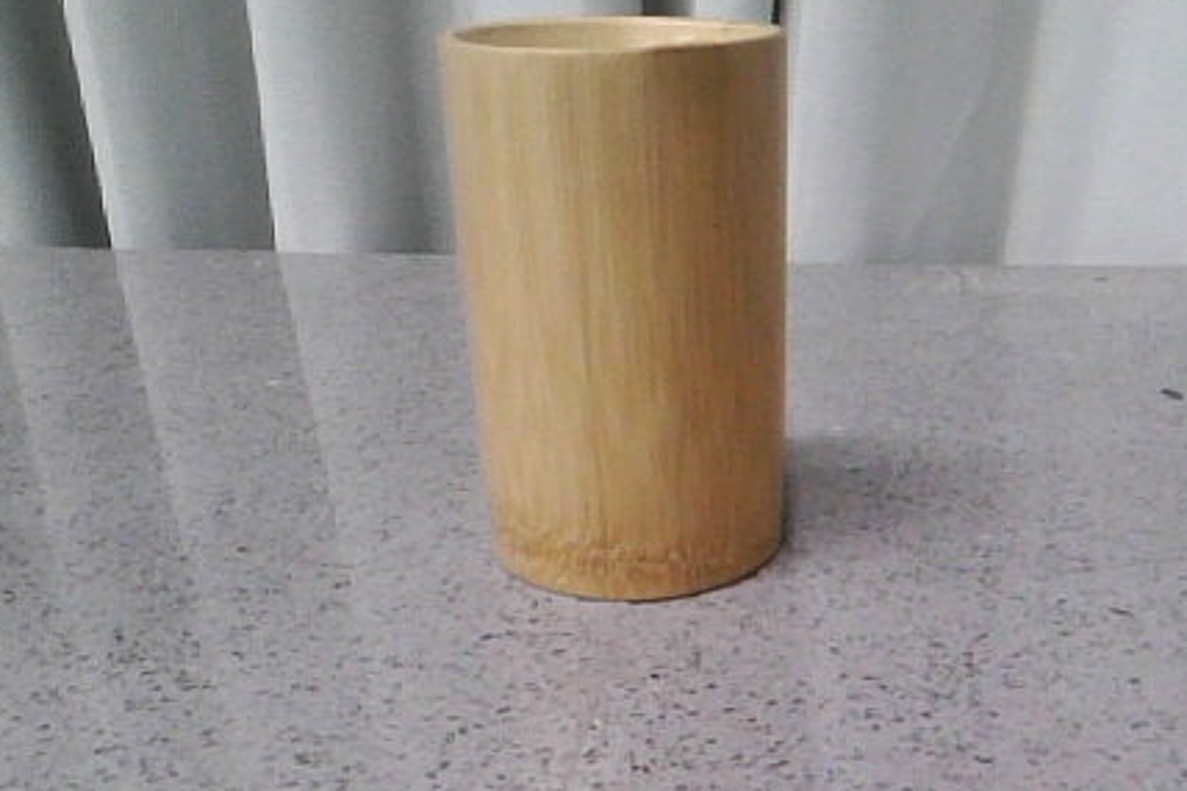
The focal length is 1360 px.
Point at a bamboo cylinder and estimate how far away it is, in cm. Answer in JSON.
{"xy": [614, 303], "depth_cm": 30.8}
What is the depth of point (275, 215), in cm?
67.9
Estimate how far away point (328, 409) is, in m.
0.471
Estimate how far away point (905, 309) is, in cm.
58.1
